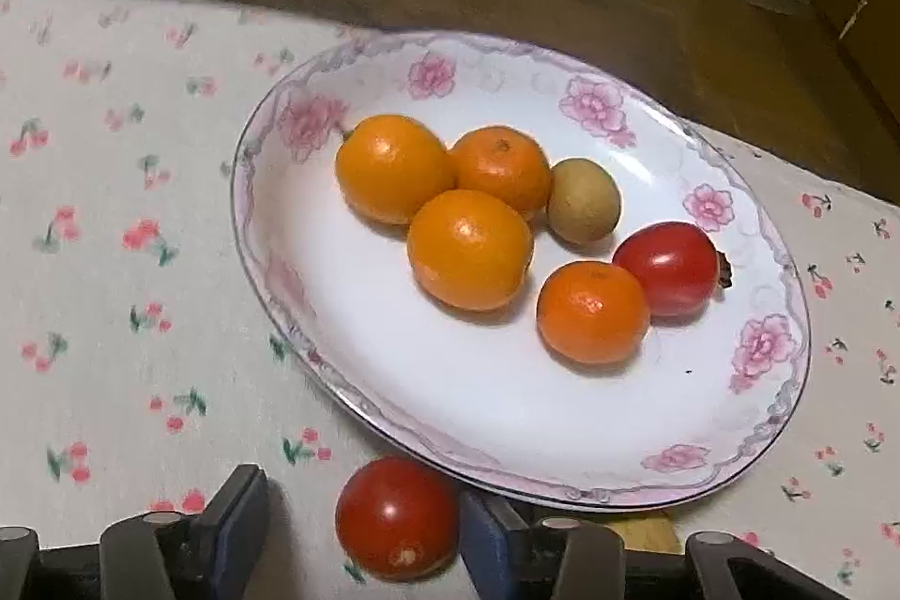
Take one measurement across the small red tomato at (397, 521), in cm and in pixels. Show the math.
True size ≈ 2.8 cm
Edges: (397, 456), (397, 580)
Size in the image = 580 − 456 = 124 px
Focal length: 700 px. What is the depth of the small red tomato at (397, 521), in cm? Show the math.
Depth = focal length × true size ÷ size in the image = 700 × 2.8 ÷ 124 = 15.8 cm
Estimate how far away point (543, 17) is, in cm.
35.7
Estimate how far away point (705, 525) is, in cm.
18.7
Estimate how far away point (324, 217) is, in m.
0.21
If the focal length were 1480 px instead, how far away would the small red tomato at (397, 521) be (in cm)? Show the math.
Depth = focal length × true size ÷ size in the image = 1480 × 2.8 ÷ 124 = 33.4 cm
